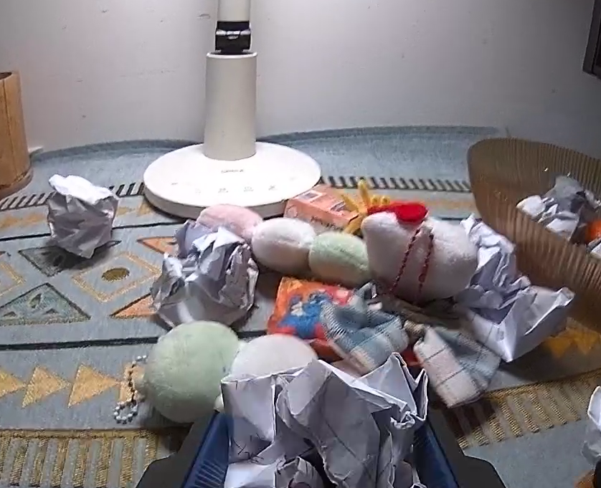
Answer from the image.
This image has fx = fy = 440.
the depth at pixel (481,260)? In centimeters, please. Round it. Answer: About 23 centimeters
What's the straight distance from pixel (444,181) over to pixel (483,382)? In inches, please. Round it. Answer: About 12 inches
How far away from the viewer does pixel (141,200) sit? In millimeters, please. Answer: About 368 millimeters
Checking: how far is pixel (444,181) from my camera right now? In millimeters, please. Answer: About 449 millimeters
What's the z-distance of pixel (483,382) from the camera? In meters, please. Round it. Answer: About 0.18 meters
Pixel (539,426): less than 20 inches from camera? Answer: Yes
